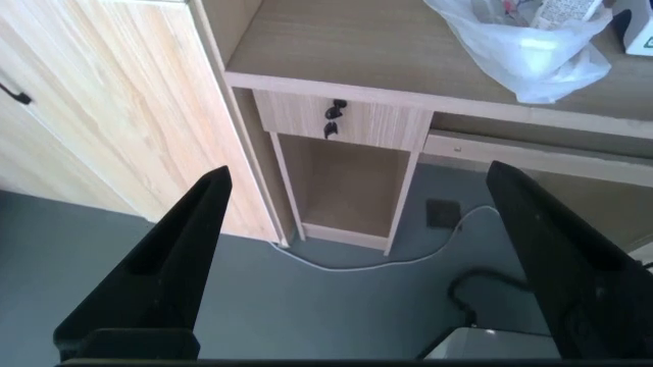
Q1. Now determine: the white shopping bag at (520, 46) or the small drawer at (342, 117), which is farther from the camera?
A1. the small drawer

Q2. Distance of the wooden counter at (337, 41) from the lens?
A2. roughly 0.500 metres

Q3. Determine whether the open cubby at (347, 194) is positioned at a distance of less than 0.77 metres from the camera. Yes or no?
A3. no

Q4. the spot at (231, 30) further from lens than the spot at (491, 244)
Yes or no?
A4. no

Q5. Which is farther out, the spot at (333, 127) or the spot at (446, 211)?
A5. the spot at (446, 211)

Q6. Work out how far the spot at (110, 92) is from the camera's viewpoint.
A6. roughly 0.544 metres

